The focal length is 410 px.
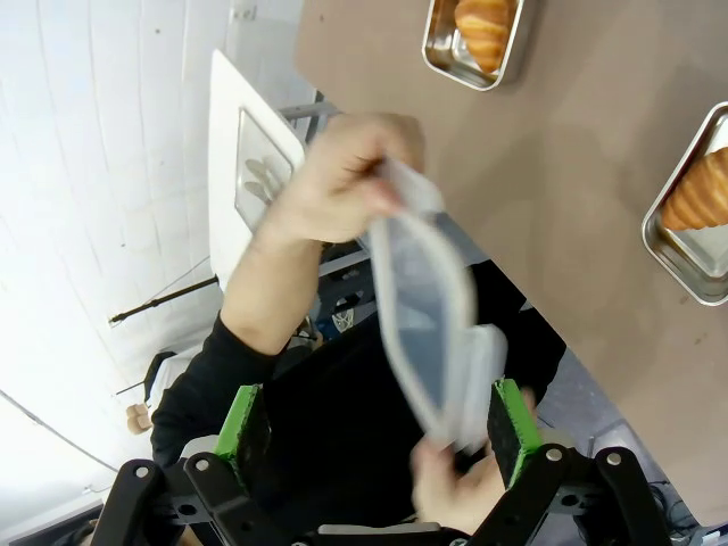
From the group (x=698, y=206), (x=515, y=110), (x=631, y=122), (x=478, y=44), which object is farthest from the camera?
(x=515, y=110)

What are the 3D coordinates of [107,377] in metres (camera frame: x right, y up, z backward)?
(-1.809, -0.717, -2.435)

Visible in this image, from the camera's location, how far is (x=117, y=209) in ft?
5.40

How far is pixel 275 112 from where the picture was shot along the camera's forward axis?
91.7 cm

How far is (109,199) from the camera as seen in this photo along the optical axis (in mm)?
1573

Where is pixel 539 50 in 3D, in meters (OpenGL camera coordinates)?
(0.209, 0.269, -0.413)

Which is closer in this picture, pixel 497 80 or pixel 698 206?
pixel 698 206

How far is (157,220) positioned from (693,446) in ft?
6.96

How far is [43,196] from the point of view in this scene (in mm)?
1326

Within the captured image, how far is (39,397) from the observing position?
82.29 inches

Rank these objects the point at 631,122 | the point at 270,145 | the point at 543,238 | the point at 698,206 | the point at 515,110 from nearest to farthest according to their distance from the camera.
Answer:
the point at 698,206, the point at 631,122, the point at 515,110, the point at 543,238, the point at 270,145

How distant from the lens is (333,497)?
471 mm

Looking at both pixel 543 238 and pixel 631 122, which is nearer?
pixel 631 122

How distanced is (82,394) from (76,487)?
225.7 cm

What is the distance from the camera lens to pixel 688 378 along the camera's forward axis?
15.59 inches

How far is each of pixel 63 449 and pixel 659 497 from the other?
432.0 cm

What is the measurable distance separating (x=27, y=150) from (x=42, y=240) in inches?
18.93

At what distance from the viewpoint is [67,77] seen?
107.0 centimetres

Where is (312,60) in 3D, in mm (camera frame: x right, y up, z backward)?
(-107, 430, -749)

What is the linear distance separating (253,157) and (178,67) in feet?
2.37

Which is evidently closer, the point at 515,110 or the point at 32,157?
the point at 515,110

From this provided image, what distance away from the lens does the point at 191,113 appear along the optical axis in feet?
5.06

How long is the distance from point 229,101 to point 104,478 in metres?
4.59
